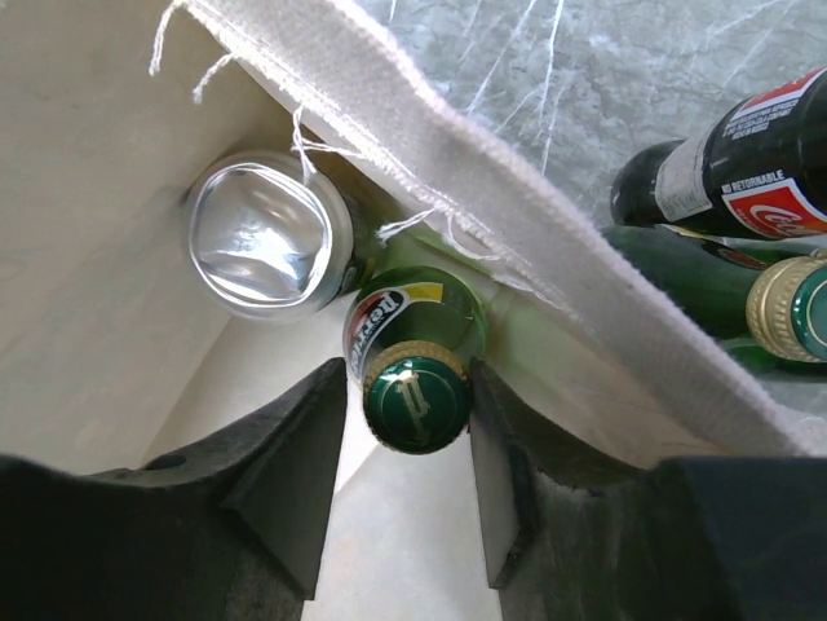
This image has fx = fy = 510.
How wide must the gripper open to fit around the silver can seen at (277, 246) in cm?
5
Tell me which of the cola bottle seen at (747, 177) and the green cap seen at (418, 400) sits nearer to the lens.
green cap
What distance separates the green bottle seen at (415, 326) from the camera in cm?
17
please estimate depth for the silver can seen at (277, 246)
I need it in cm.
16
